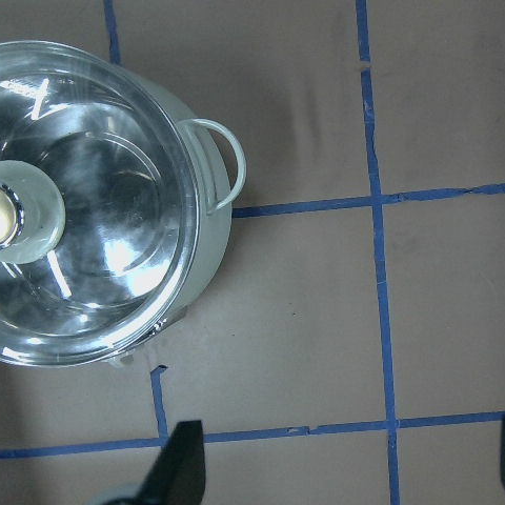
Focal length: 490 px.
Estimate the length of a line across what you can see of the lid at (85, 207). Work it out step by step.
True size ≈ 23.1 cm
Opposite edges: (85, 53), (85, 361)
Size in pixels = 361 - 53 = 308 px
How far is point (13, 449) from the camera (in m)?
0.533
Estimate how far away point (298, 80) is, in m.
0.476
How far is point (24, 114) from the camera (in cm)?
42.0
